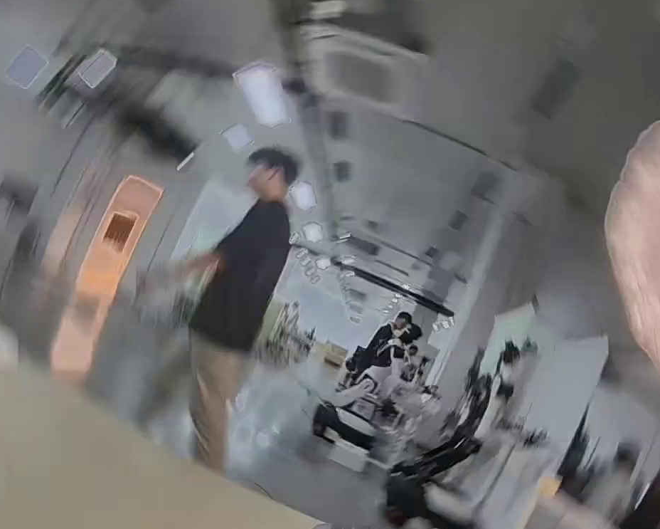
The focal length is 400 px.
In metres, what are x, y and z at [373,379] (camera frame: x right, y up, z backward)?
(0.461, -1.195, -4.100)

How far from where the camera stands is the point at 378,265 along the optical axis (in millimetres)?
7888

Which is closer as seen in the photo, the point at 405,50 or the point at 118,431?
the point at 118,431

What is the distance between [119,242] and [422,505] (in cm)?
696.4

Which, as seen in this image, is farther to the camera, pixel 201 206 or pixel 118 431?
pixel 201 206

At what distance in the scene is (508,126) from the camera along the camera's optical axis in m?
5.741

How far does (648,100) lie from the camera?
145.67 inches

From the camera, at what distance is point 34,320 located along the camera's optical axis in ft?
10.463

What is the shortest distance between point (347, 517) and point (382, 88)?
3.477 meters

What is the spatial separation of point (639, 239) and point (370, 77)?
111.54 inches

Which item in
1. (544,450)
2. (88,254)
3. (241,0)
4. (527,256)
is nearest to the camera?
(544,450)

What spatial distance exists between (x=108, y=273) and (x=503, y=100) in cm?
720.2

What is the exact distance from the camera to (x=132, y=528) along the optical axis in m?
0.576

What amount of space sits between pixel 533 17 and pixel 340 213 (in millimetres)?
5189

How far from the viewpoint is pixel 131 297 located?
6.838 m

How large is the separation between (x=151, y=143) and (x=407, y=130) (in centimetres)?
489.4

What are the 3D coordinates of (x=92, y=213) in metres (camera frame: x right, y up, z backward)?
(-4.621, 1.183, -7.140)

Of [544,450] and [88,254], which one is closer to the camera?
[544,450]

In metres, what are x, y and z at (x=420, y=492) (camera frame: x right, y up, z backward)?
(0.598, -1.469, -2.298)

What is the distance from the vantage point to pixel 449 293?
7596 mm

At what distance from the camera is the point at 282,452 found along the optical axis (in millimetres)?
3027

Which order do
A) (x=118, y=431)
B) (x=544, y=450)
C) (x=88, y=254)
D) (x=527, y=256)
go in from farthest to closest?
(x=88, y=254) → (x=527, y=256) → (x=544, y=450) → (x=118, y=431)

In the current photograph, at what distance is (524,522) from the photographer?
3.042ft
